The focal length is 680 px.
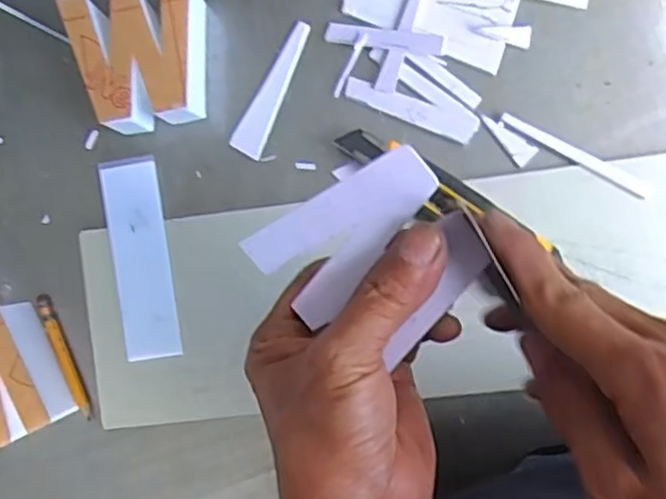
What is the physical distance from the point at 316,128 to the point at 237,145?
54 millimetres

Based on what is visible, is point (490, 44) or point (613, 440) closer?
point (613, 440)

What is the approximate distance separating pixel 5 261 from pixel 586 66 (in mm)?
418

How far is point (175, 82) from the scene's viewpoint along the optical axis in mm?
420

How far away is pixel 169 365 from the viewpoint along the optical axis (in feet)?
1.518

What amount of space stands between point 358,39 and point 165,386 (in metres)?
0.268

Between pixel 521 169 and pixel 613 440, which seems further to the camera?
pixel 521 169

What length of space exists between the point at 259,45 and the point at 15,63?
17.4cm

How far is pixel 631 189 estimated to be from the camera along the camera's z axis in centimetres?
43.0

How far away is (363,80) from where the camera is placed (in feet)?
1.472

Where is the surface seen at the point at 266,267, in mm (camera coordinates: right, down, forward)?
(-28, 8, 284)

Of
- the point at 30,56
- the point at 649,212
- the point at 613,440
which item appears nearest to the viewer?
the point at 613,440

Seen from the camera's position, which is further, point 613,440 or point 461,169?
point 461,169

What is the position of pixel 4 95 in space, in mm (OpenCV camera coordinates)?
(-232, -109, 478)

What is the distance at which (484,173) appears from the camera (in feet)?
1.446

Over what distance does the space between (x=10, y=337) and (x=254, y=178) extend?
18.7cm

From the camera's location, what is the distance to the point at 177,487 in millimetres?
472

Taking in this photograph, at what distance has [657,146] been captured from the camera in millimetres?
429

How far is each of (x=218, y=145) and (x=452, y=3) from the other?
18.1cm

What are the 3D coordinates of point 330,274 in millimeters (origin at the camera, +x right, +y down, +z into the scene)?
(-1, 10, 281)

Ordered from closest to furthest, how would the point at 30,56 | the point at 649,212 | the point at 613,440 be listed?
1. the point at 613,440
2. the point at 649,212
3. the point at 30,56

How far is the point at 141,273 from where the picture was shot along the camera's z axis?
1.512 feet

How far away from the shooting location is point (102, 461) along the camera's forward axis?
0.473 m
